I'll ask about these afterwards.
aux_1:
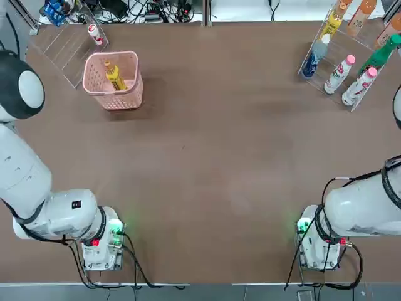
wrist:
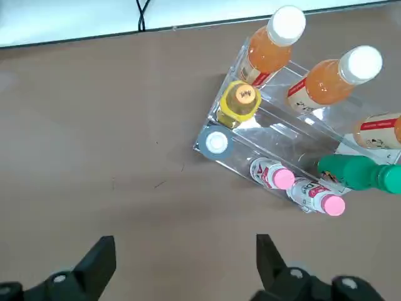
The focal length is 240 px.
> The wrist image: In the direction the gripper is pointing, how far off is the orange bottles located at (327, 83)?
18 centimeters
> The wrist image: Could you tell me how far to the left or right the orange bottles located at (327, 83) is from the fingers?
right by 17 centimeters
